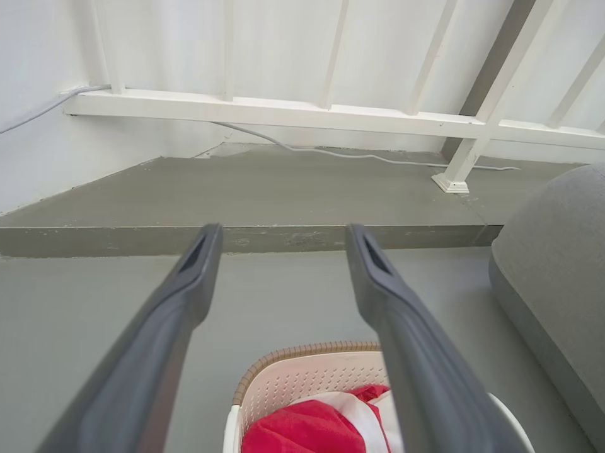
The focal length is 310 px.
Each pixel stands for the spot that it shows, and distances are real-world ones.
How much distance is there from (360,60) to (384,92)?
4.86 inches

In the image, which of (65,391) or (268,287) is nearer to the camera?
(65,391)

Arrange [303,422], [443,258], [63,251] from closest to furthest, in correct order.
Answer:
[303,422] < [63,251] < [443,258]

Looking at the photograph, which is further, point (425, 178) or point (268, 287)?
point (425, 178)

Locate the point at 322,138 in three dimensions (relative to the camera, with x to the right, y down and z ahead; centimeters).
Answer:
(5.5, -24.8, 86.3)

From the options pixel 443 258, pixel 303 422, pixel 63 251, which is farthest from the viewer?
pixel 443 258

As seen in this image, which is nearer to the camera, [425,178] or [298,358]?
[298,358]

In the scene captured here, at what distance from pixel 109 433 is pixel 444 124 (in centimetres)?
77.3

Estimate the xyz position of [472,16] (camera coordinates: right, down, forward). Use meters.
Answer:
(0.441, -0.546, 0.803)

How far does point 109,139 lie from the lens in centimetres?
59.0

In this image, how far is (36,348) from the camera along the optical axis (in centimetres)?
41.8

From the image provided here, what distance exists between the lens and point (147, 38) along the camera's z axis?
552 mm

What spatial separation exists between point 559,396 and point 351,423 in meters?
0.39

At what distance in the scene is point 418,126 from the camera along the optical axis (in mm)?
678

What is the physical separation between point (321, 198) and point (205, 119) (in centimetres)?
30.1

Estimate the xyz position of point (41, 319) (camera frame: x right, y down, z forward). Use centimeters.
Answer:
(-41.7, 15.0, 45.1)

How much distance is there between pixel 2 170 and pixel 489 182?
112.8 centimetres

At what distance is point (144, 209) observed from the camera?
1.879 feet

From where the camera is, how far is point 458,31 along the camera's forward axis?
0.82 meters

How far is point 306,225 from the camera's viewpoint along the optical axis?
627 millimetres

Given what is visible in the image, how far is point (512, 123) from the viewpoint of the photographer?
0.77 m

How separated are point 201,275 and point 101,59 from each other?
1.952ft

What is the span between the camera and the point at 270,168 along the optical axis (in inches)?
30.25
